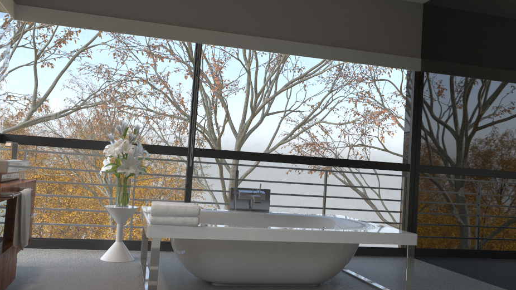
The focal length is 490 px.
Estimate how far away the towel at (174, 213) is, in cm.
333.2
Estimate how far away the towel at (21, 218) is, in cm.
306.2
